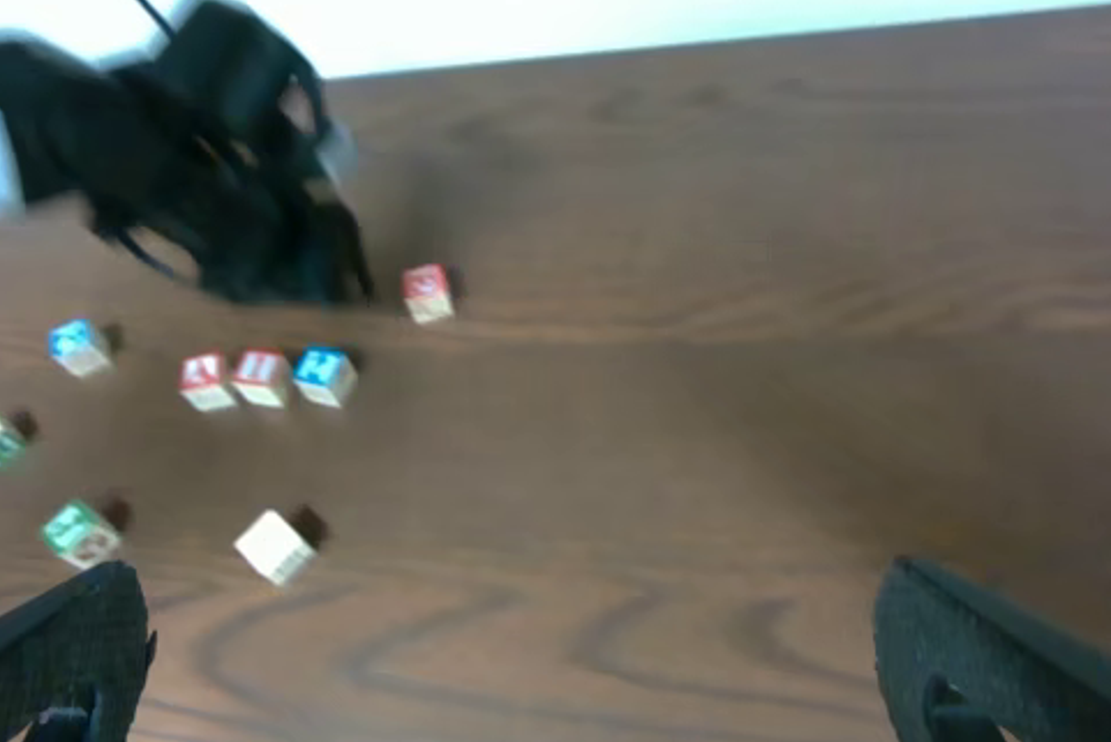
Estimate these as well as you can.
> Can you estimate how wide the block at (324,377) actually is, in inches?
~1.6 in
